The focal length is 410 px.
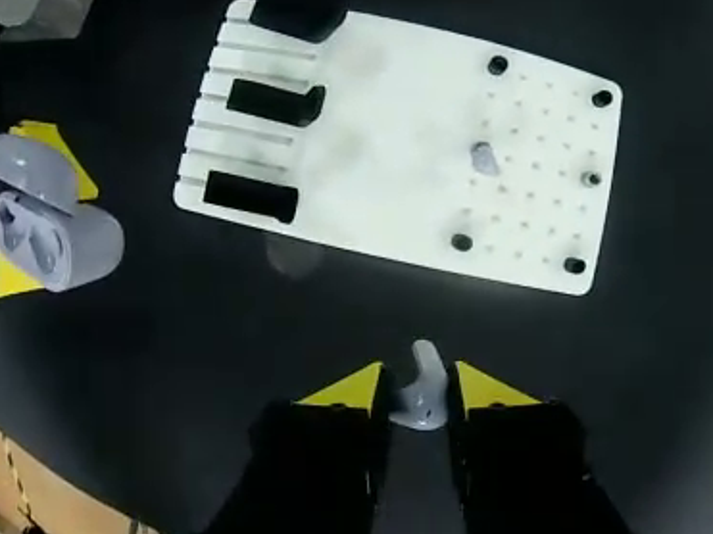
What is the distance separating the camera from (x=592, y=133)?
23.3cm

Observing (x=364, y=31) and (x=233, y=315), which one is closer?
(x=364, y=31)

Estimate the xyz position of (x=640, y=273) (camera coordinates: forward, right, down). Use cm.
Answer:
(24.8, 20.7, 1.0)

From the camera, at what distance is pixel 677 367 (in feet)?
0.834

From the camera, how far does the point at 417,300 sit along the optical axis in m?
0.265

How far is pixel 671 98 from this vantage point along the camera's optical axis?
226 millimetres

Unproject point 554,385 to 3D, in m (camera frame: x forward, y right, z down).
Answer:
(0.265, 0.140, 0.091)

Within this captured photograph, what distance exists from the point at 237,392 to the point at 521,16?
1.130 ft

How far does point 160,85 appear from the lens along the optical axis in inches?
10.33

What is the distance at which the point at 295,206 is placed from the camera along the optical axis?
8.63 inches

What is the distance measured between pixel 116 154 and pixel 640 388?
45.5 cm

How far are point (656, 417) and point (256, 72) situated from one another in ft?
1.368

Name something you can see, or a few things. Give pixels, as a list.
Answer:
- small grey earbud (419, 388)

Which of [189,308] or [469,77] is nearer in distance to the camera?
[469,77]

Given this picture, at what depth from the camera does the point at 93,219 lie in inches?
4.17

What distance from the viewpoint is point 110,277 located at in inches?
11.18

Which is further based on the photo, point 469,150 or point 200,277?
point 200,277

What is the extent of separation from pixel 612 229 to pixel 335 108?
0.687ft
